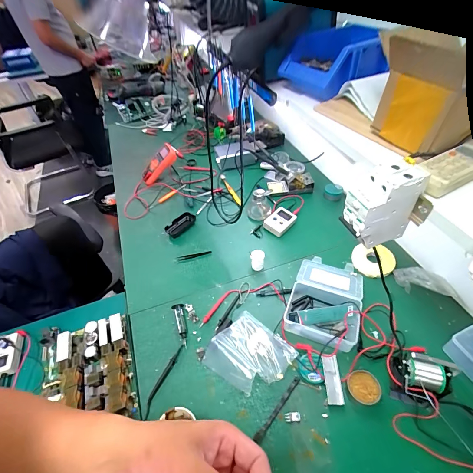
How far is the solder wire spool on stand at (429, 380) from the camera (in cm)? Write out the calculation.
Endpoints: (391, 371), (459, 371)
Actual size ~ 13.3 cm
Apparent size = 459 - 391 = 68 px
Focal length ~ 290 px
Depth = focal length * actual size / apparent size = 290 * 13.3 / 68 = 56.7 cm
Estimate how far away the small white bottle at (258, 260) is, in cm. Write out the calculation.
Endpoints: (257, 249), (257, 271)
Actual size ~ 6.5 cm
Apparent size = 271 - 249 = 22 px
Depth = focal length * actual size / apparent size = 290 * 6.5 / 22 = 85.7 cm
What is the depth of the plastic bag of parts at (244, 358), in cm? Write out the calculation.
Endpoints: (218, 332), (280, 380)
Actual size ~ 17.9 cm
Apparent size = sqrt((280 - 218)**2 + (380 - 332)**2) = 78 px
Depth = focal length * actual size / apparent size = 290 * 17.9 / 78 = 66.6 cm
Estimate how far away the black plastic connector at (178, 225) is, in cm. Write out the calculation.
Endpoints: (168, 235), (194, 214)
Actual size ~ 11.2 cm
Apparent size = sqrt((194 - 168)**2 + (235 - 214)**2) = 33 px
Depth = focal length * actual size / apparent size = 290 * 11.2 / 33 = 98.4 cm
